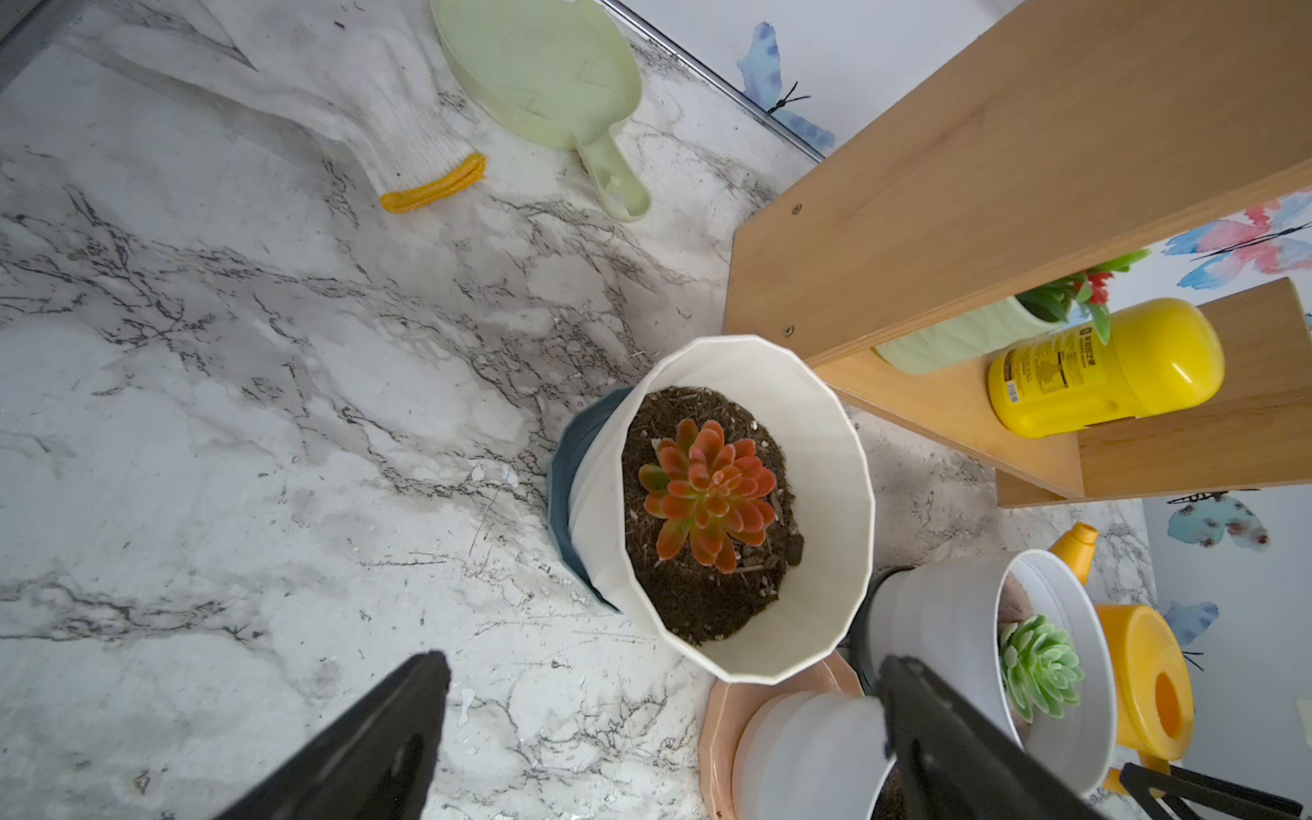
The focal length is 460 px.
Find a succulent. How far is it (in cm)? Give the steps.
Location: (708, 485)
Opposite edges: (640, 480), (773, 507)
Size in pixels = √((773 - 640)² + (507 - 480)²) = 136 px
Actual size ≈ 6.7 cm
Distance = focal length × actual size / size in pixels = 460 × 6.7 / 136 = 22.7 cm
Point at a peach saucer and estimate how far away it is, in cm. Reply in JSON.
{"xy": [735, 702], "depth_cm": 30.1}
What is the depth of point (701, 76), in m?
0.465
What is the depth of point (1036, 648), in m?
0.296
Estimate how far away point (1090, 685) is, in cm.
31.0
